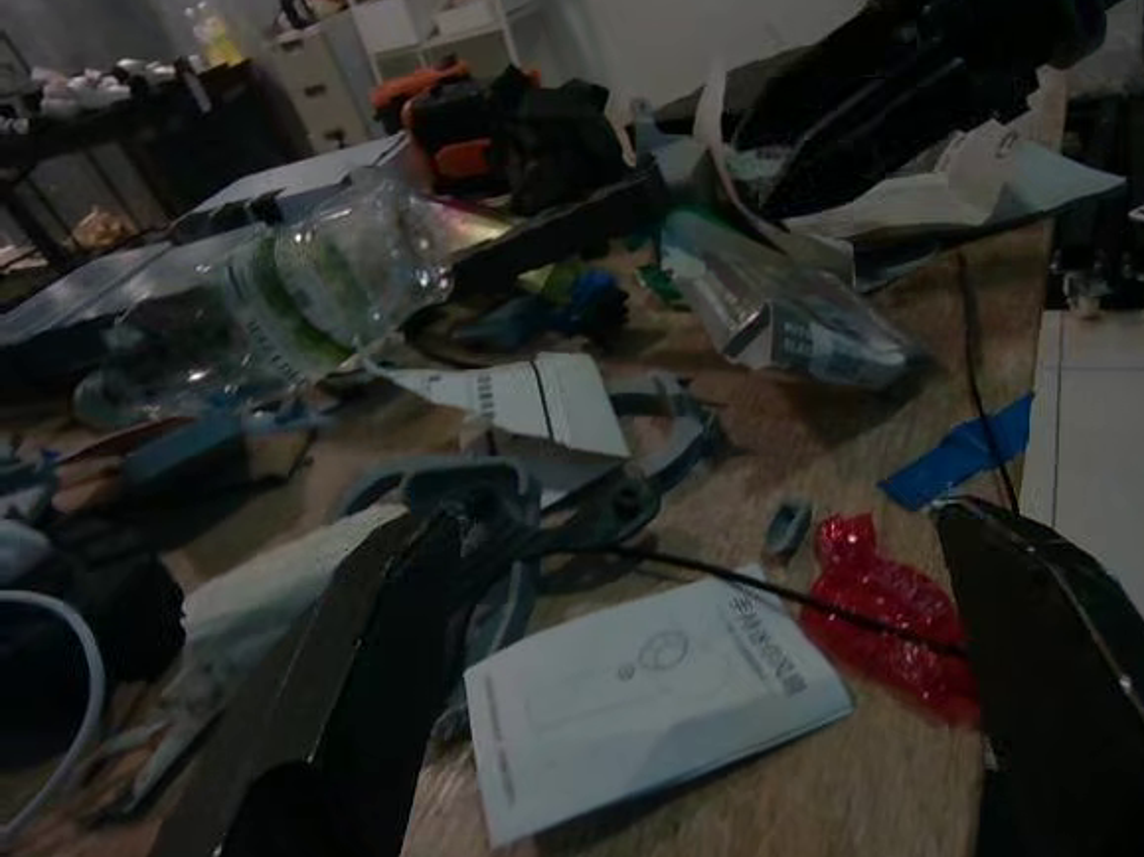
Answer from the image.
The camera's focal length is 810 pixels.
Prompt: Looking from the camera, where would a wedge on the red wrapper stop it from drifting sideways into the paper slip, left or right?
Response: Left.

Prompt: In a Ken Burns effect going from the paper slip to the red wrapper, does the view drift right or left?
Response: Right.

